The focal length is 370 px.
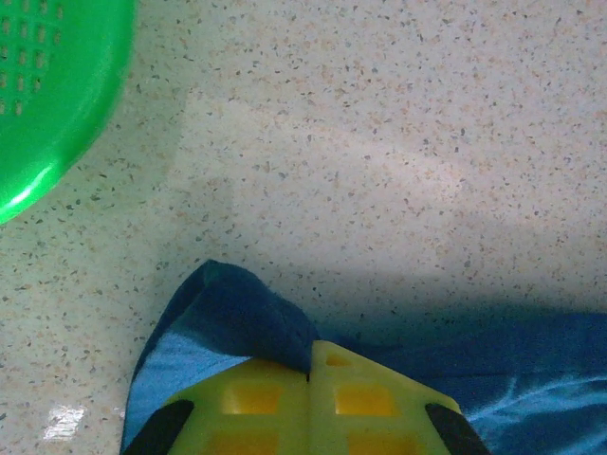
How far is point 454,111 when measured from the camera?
0.23 m

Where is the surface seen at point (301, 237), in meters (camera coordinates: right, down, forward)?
(-0.001, 0.006, 0.207)

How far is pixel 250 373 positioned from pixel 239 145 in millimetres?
143

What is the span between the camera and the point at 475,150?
23.2 cm

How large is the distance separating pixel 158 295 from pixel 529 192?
24.0 centimetres

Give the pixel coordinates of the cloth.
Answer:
(228, 313)

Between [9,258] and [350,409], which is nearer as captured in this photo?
[350,409]

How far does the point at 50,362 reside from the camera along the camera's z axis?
0.18 metres

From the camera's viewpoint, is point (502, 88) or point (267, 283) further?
point (502, 88)

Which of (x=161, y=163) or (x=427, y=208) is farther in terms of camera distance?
(x=427, y=208)

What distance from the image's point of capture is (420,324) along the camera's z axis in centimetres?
23.1

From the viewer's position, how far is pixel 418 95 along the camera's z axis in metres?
0.22

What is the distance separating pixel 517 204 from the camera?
24.3 cm

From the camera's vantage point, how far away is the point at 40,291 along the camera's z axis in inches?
6.96

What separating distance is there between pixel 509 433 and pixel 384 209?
181mm

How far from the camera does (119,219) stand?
183 millimetres

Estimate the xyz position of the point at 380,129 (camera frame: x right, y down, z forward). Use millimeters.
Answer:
(45, -57, 214)

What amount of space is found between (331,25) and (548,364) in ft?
0.81
